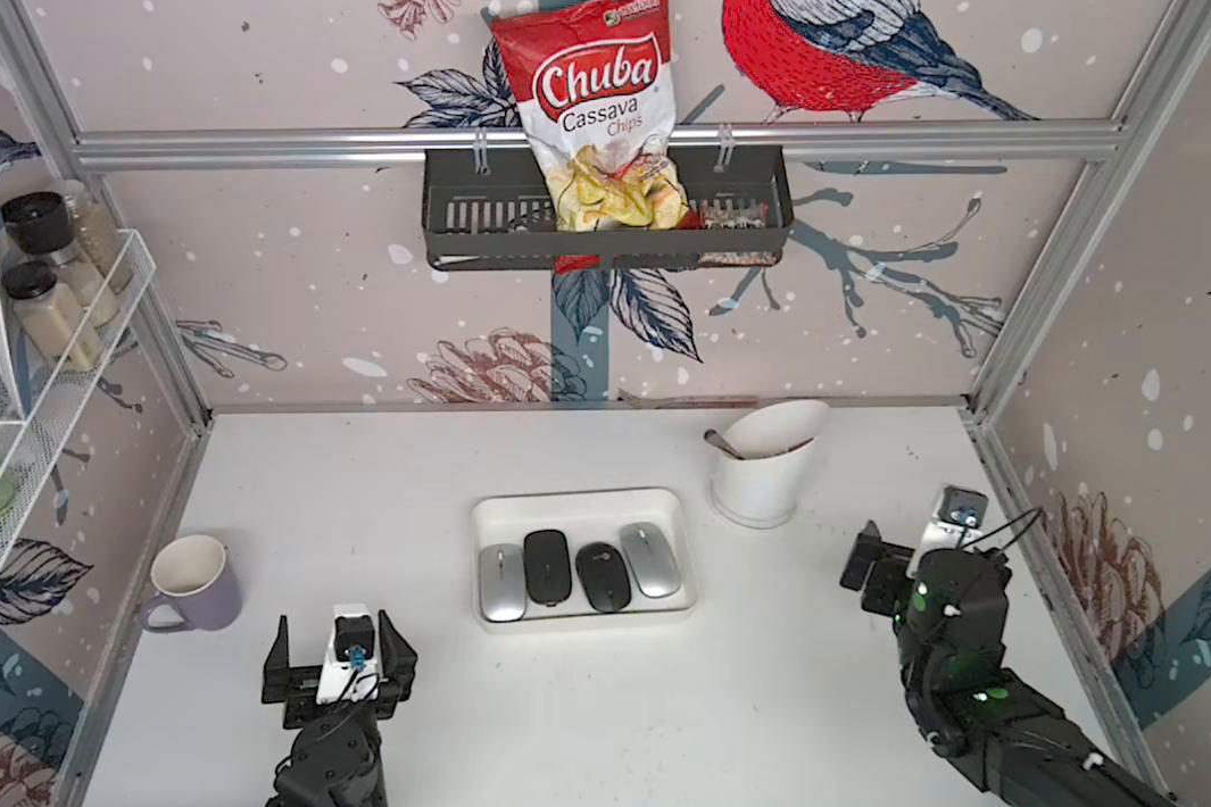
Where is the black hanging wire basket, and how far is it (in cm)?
(486, 209), 95.0 cm
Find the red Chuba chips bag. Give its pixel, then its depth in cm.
(610, 164), 86.7 cm
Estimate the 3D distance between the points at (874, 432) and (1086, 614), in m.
0.35
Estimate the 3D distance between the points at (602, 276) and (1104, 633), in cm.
78.0
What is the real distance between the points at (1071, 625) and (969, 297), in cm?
46.4
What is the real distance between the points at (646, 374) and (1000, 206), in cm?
50.7
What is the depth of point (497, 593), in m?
1.01
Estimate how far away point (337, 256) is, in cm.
108.8
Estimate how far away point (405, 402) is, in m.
1.27
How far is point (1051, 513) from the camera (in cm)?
111.9
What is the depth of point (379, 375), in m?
1.24
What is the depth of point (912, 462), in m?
1.17
